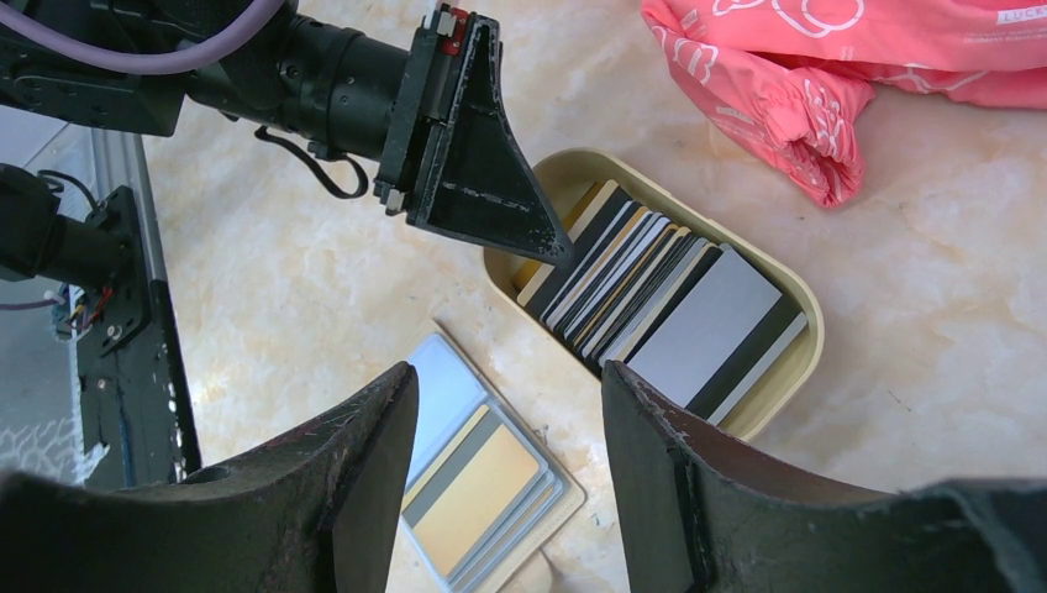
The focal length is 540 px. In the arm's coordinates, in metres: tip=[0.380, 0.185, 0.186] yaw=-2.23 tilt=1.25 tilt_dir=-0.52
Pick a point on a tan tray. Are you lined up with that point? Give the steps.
Tan tray: at (572, 169)
Where the gripper would land if lowered vertically: (632, 436)
Error right in the image ~ -0.019 m
Error up in the image ~ 0.157 m
Image right, in the arm's axes = (cos(yaw), sin(yaw)) = (cos(-2.23), sin(-2.23)) = (-0.612, -0.790)
Image up, in the arm's axes = (-sin(yaw), cos(yaw)) = (0.790, -0.612)
Move = error right * image right + error up * image up = -0.019 * (-0.612, -0.790) + 0.157 * (0.790, -0.612) = (0.136, -0.081) m
Goal = tip + move = (0.380, 0.185) + (0.136, -0.081) = (0.516, 0.104) m
Length of the move = sqrt(0.136**2 + (-0.081)**2) = 0.158 m
Lined up (within 0.02 m)? 0.158 >= 0.02, so no
